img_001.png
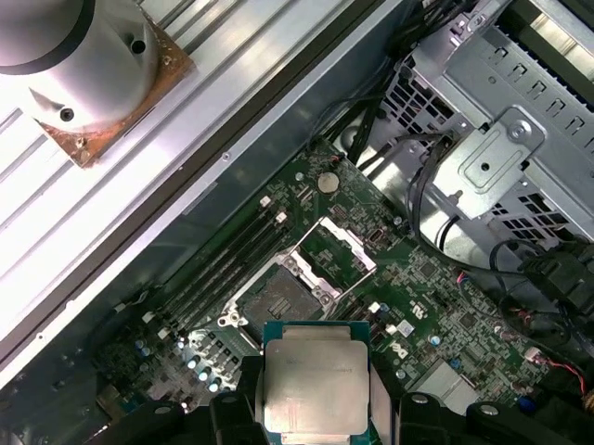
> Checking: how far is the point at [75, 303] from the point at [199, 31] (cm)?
30.7cm
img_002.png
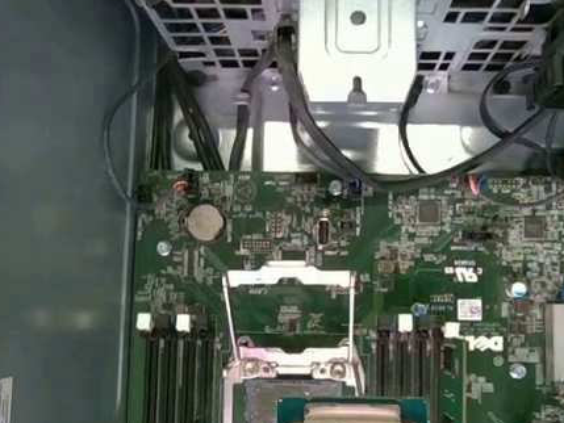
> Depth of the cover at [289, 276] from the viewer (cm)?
28.0cm
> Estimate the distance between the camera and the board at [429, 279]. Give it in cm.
27.8cm
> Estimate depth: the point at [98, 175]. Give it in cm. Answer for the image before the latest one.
37.1cm
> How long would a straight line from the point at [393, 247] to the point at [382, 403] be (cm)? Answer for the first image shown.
22.6cm
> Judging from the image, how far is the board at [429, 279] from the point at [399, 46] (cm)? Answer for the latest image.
12.5cm
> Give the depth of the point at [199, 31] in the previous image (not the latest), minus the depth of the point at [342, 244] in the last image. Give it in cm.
9.5cm
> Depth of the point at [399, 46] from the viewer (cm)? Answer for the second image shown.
21.7cm
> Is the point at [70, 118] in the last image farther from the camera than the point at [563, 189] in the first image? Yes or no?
No
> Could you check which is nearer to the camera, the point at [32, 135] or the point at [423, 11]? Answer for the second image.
The point at [32, 135]
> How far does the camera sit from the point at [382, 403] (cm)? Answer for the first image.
12.8cm
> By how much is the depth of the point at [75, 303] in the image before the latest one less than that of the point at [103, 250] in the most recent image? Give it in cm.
6.6cm
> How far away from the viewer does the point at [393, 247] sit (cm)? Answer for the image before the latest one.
34.3cm
